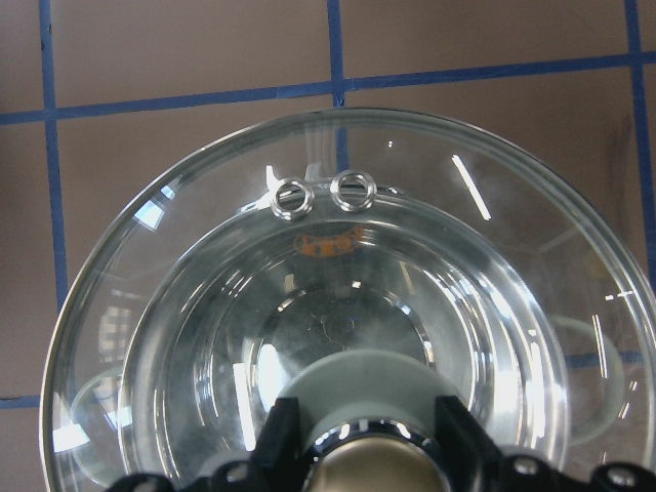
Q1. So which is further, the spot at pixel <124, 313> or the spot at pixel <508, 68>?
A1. The spot at pixel <508, 68>

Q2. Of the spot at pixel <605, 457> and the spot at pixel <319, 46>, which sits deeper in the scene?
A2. The spot at pixel <319, 46>

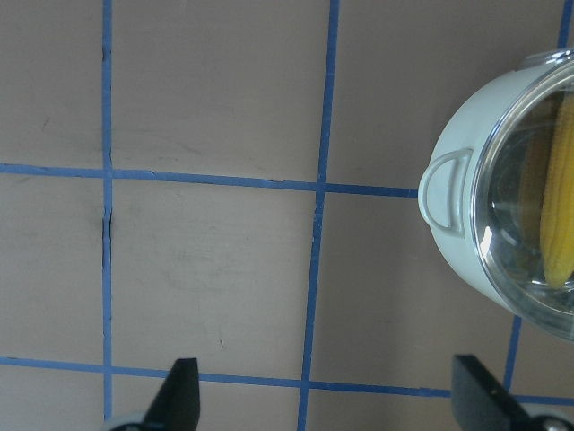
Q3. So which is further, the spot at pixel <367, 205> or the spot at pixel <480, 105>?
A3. The spot at pixel <367, 205>

